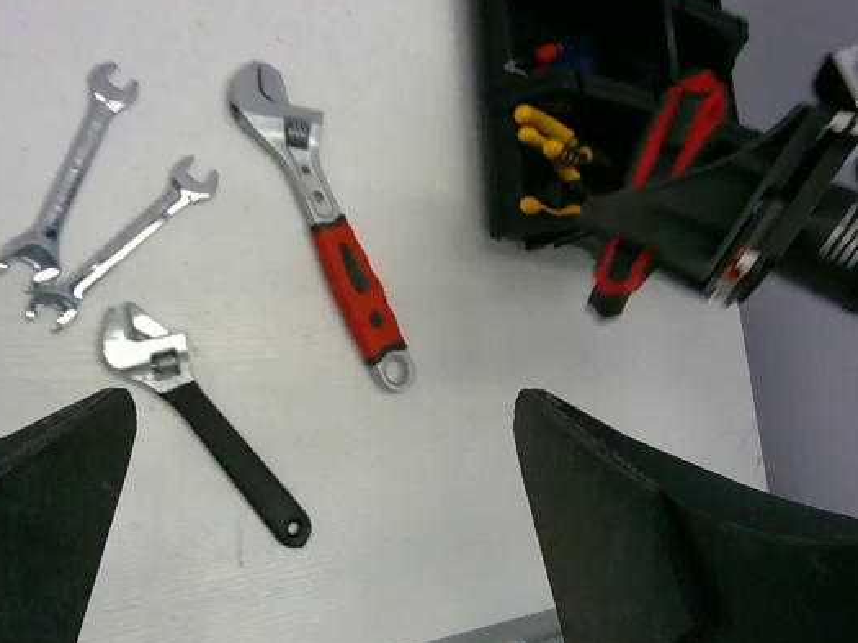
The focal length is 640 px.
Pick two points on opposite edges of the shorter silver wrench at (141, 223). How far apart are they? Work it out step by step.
Real size ≈ 12.4 cm
Opposite edges: (49, 307), (193, 177)
Size in the image = √((193 − 49)² + (307 − 177)²) = 194 px
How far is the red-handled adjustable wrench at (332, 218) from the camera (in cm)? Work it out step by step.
Real size ≈ 24.8 cm
Opposite edges: (249, 62), (414, 371)
Size in the image = √((414 − 249)² + (371 − 62)²) = 350 px
Distance from the camera = focal length × real size / size in the image = 640 × 24.8 / 350 = 45.3 cm
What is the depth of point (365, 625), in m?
0.43
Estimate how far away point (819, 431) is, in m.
0.65
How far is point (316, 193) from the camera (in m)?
0.46
